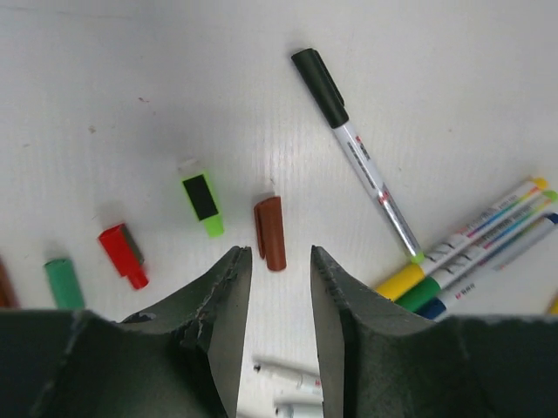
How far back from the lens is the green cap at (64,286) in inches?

6.7 inches.

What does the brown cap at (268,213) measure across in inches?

0.6 inches.

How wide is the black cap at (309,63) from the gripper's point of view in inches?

0.5 inches.

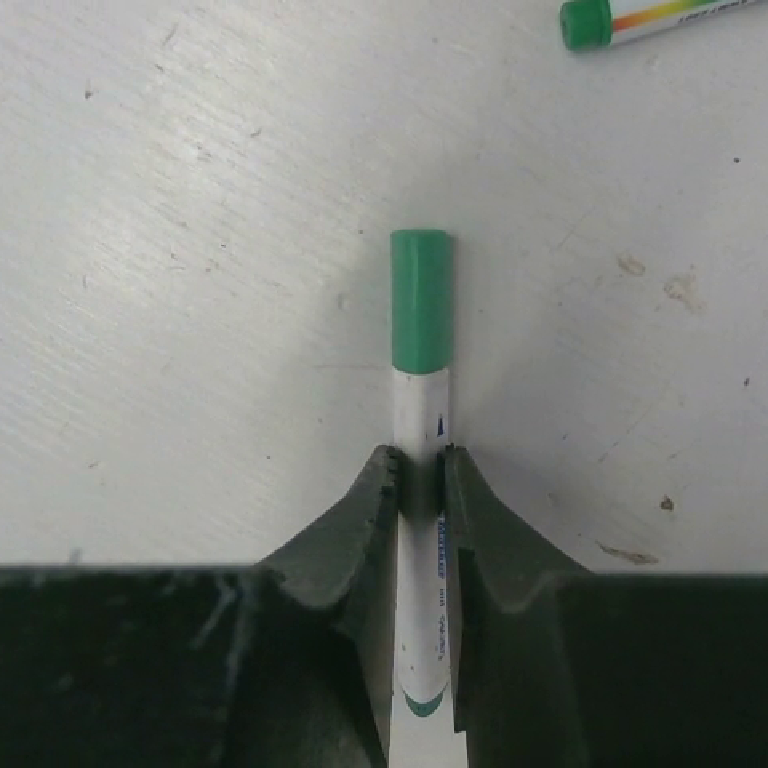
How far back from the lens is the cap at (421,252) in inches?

5.2 inches.

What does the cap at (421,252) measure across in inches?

0.5 inches.

